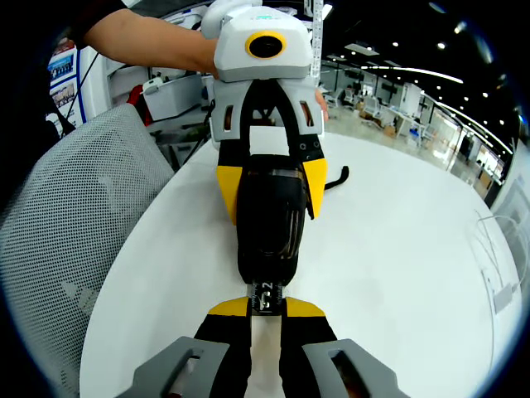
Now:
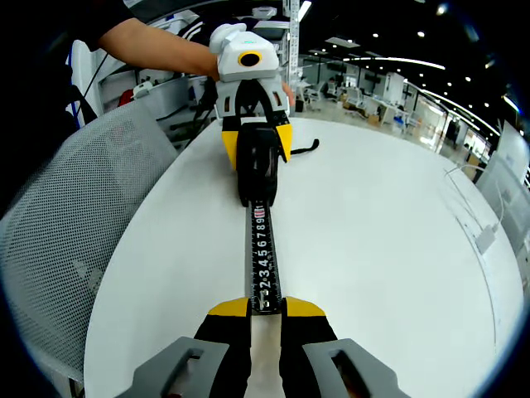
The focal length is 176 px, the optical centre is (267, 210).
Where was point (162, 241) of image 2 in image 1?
[145, 311]
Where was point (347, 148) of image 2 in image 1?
[379, 177]
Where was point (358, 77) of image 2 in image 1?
[376, 86]
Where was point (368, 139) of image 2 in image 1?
[398, 164]
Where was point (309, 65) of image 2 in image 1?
[327, 70]
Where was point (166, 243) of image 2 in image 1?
[150, 315]
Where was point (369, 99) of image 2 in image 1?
[386, 110]
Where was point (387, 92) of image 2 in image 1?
[403, 103]
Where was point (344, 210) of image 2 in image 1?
[378, 281]
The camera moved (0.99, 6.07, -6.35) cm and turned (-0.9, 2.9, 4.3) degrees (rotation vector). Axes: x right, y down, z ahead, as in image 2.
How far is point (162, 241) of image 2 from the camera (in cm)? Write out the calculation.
In image 1: (145, 311)
Lens distortion: too large to triangulate
Depth by eye ≈ 16.7 cm
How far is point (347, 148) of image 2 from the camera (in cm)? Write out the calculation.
In image 1: (379, 177)
Lens distortion: too large to triangulate
Depth by eye ≈ 35.5 cm
